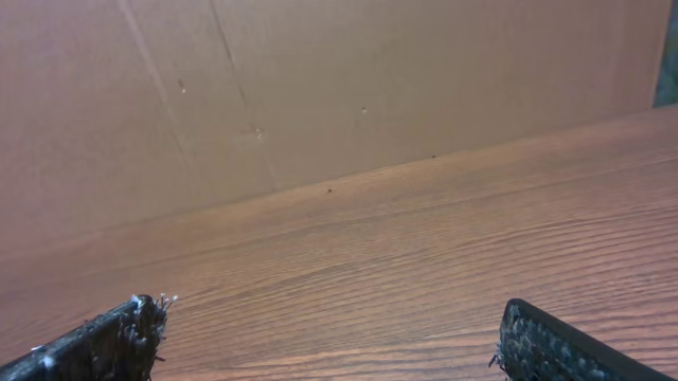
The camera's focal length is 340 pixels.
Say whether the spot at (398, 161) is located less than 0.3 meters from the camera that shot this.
no
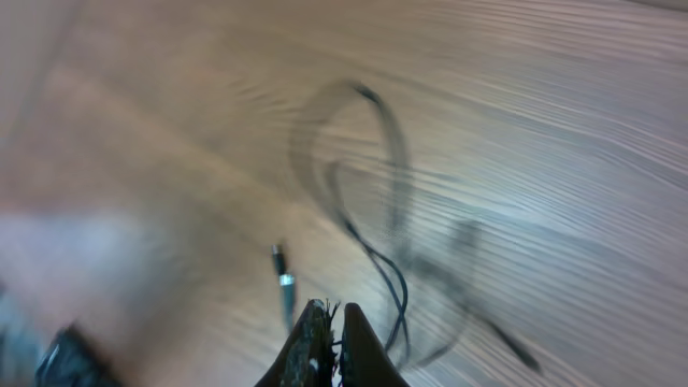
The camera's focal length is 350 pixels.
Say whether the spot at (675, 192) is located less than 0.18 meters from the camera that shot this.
no
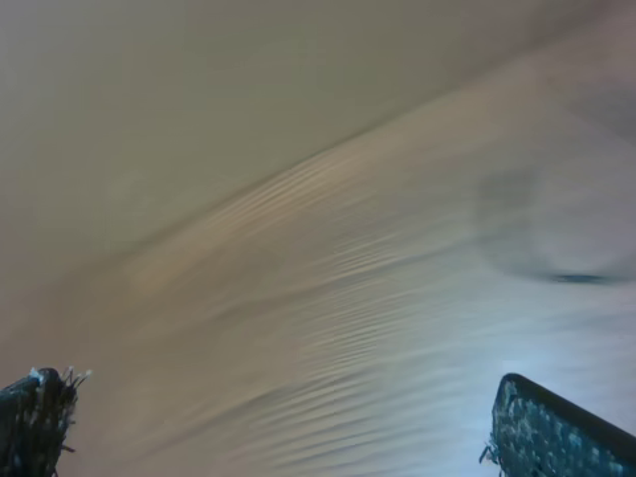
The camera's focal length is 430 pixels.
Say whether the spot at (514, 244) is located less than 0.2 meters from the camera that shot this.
no
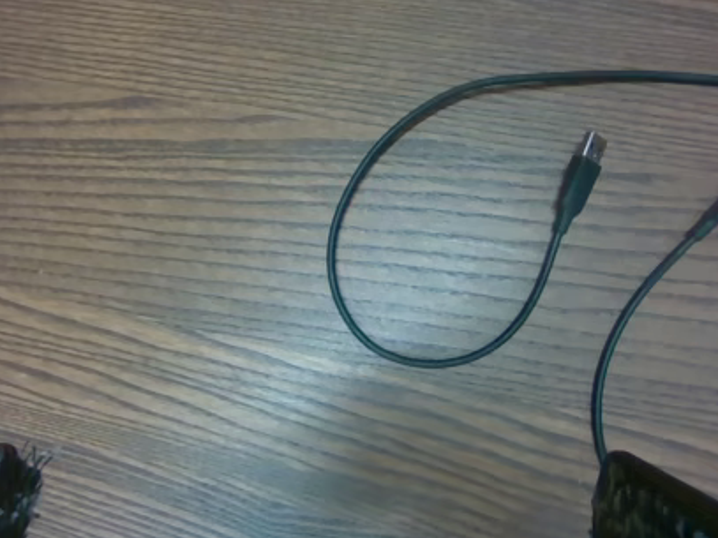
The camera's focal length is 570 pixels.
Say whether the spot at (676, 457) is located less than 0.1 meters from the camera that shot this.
no
